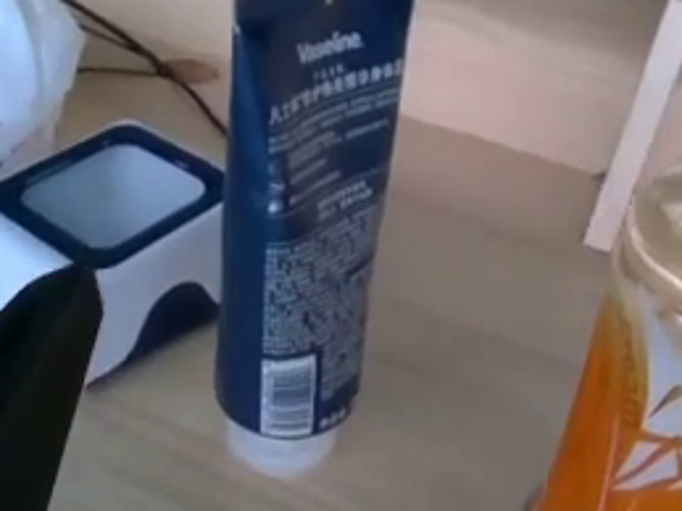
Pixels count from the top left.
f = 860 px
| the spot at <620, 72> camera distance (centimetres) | 57 |
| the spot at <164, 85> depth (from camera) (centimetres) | 65 |
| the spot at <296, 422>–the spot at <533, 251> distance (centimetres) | 24 |
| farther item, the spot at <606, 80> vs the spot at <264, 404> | spot at <606, 80> |
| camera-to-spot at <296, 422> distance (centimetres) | 32 |
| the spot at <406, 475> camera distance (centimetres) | 35 |
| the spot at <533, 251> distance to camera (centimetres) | 51 |
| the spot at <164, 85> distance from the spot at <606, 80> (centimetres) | 31 |
